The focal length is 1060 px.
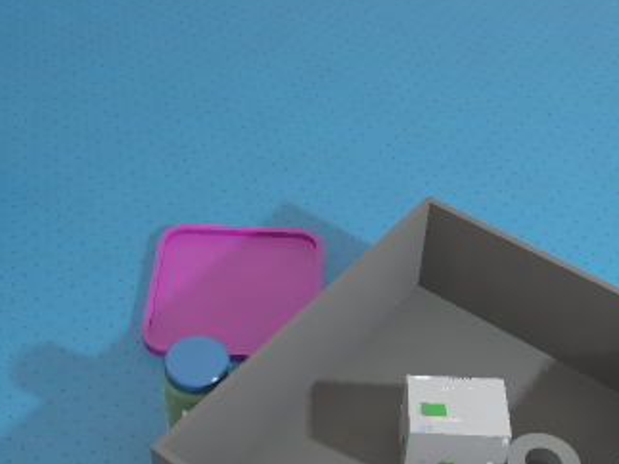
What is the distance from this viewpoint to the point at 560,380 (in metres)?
1.064

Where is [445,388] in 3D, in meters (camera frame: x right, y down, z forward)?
(0.119, 0.139, 0.956)

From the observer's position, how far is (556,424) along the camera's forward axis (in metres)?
1.024

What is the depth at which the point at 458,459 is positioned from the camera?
0.944m

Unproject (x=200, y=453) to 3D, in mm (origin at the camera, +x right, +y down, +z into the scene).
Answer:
(-94, 192, 908)

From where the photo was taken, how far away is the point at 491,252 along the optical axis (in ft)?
3.475

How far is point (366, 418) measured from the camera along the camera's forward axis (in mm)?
1020

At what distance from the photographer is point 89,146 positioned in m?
1.323

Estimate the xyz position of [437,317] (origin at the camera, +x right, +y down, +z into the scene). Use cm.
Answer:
(13.2, 8.9, 112.1)

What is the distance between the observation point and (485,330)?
1109 millimetres

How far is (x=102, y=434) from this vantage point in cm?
99.8

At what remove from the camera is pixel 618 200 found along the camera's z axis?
1.268 meters
